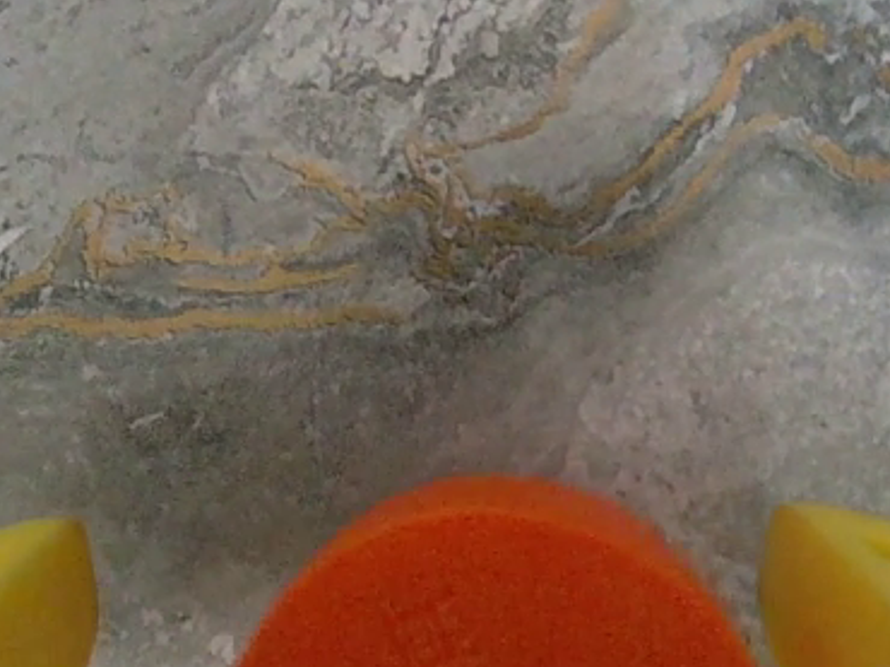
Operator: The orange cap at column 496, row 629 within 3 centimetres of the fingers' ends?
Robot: Yes
